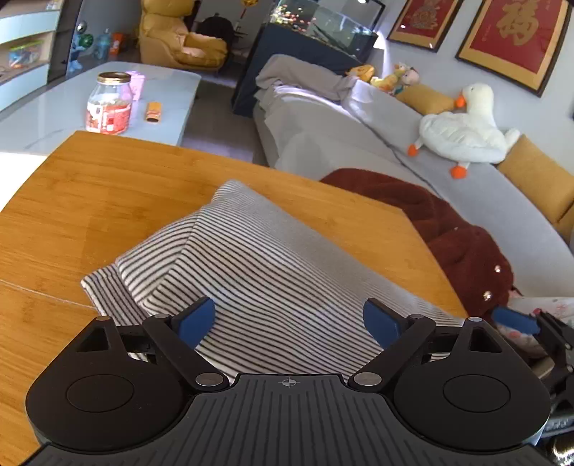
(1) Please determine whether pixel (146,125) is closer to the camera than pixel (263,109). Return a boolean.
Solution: true
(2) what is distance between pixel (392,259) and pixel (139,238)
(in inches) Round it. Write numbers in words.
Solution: twelve inches
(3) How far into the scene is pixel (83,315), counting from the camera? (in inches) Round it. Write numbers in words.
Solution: five inches
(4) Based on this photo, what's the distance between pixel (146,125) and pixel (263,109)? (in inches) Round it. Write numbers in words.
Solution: fifty-four inches
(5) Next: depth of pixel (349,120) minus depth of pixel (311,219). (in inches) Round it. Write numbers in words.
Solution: forty-one inches
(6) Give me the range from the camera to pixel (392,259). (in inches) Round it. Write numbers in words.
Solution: fourteen inches
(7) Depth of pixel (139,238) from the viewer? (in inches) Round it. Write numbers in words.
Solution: eight inches
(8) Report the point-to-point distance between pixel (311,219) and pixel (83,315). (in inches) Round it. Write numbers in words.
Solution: eleven inches
